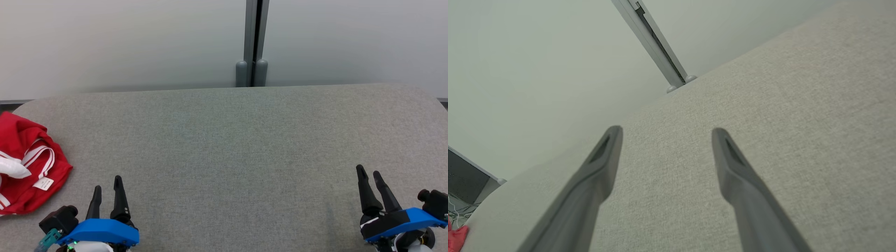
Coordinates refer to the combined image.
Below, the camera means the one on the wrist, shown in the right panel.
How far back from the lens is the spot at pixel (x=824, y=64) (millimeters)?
255 millimeters
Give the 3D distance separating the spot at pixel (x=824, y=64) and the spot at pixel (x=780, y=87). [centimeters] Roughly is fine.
5 centimeters
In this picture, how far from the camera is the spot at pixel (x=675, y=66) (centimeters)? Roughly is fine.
70 centimeters
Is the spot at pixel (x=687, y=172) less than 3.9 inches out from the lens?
No
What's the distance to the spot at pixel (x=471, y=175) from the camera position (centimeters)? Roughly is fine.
187 centimeters
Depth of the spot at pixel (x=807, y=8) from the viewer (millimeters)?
573 millimeters
